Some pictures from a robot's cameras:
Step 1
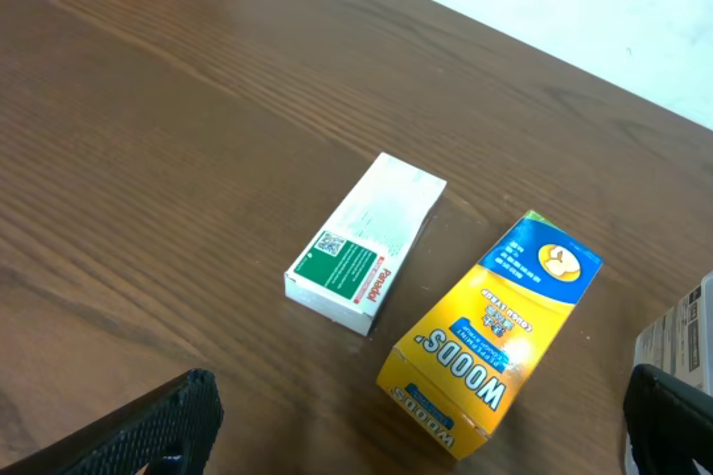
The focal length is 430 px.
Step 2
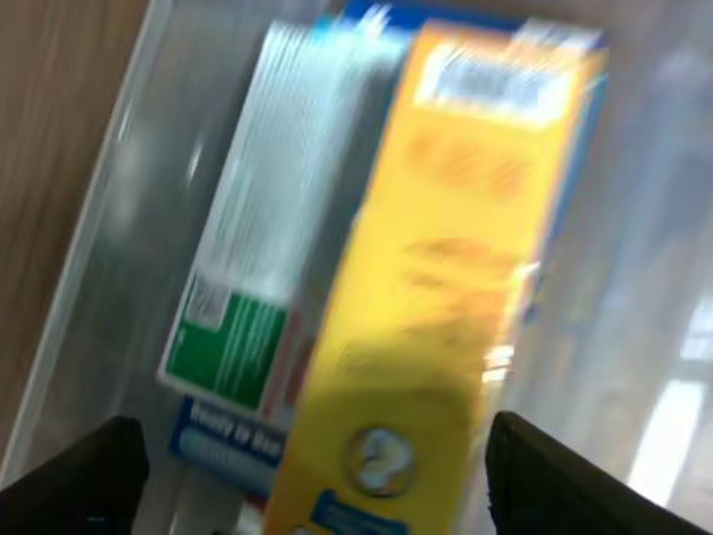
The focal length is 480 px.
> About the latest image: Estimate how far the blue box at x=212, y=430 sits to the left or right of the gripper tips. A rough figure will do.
Left: 33 millimetres.
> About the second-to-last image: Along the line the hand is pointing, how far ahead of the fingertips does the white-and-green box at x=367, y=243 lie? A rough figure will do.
148 millimetres.
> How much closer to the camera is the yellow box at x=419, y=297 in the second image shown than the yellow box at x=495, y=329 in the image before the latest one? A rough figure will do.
101 millimetres.
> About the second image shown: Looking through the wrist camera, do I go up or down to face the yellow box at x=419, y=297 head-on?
Up.
